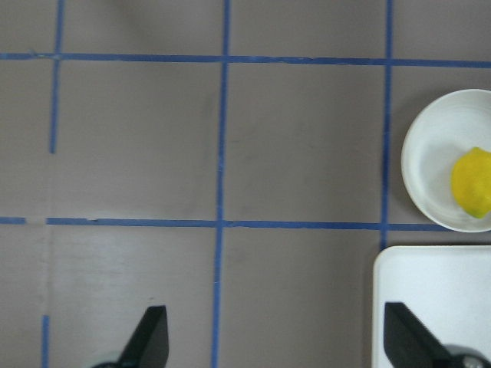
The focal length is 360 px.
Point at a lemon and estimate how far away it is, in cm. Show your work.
Location: (471, 172)
Opposite edges: (471, 149), (471, 215)
Size in pixels = 215 − 149 = 66 px
Real size ≈ 8.8 cm
Distance = focal length × real size / size in pixels = 360 × 8.8 / 66 = 48.0 cm
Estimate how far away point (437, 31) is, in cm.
51.4
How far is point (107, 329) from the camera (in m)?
0.514
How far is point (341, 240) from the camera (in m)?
0.514
